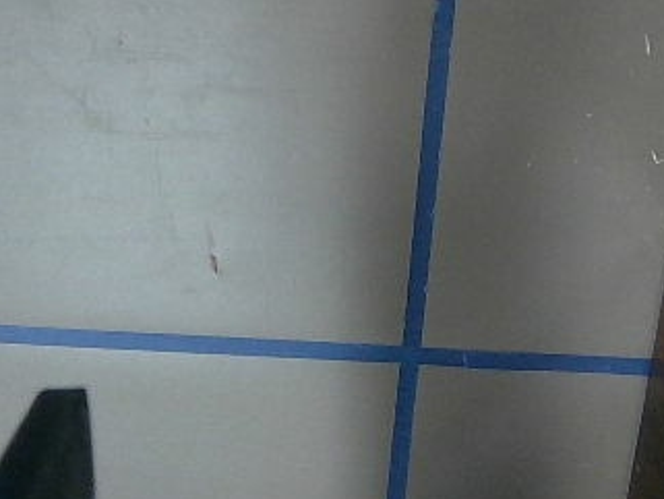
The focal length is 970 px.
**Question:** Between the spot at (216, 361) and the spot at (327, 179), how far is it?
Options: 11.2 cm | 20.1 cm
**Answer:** 11.2 cm

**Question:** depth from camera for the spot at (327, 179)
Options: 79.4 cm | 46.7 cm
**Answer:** 46.7 cm

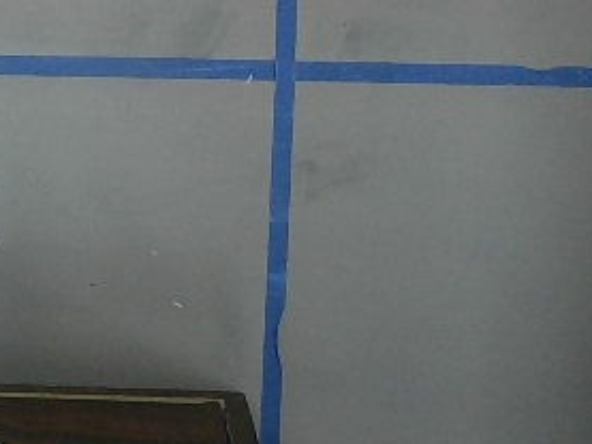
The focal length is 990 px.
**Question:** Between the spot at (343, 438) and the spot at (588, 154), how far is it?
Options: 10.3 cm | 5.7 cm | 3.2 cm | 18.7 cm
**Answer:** 18.7 cm

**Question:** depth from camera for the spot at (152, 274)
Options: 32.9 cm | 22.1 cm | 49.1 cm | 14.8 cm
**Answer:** 49.1 cm

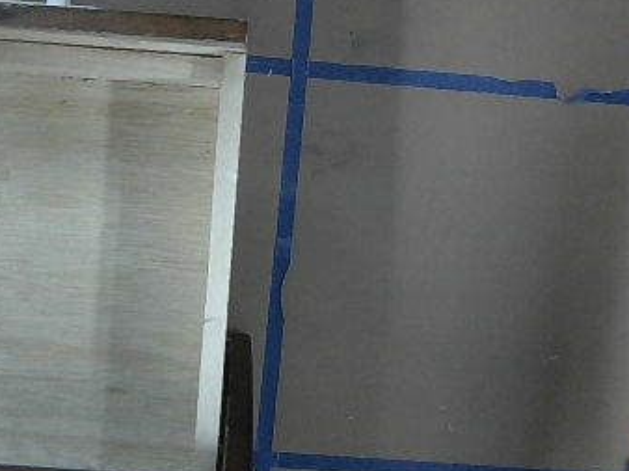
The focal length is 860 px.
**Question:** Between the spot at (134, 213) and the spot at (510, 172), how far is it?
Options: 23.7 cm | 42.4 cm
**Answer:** 23.7 cm

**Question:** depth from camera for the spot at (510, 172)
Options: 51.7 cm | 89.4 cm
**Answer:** 51.7 cm

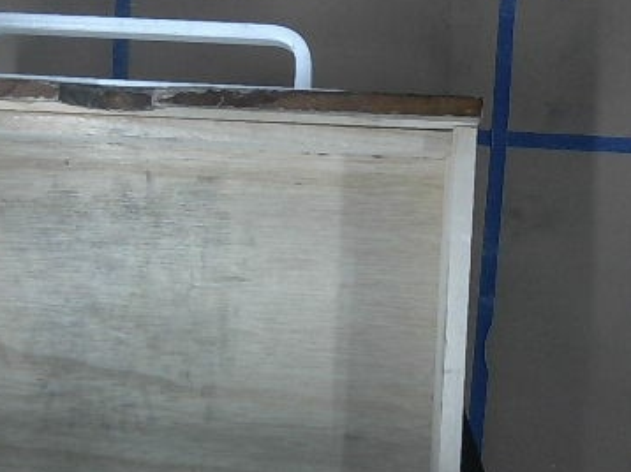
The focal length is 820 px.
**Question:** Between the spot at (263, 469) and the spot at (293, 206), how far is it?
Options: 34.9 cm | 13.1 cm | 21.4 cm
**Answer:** 13.1 cm

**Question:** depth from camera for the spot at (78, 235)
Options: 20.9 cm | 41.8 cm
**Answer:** 41.8 cm

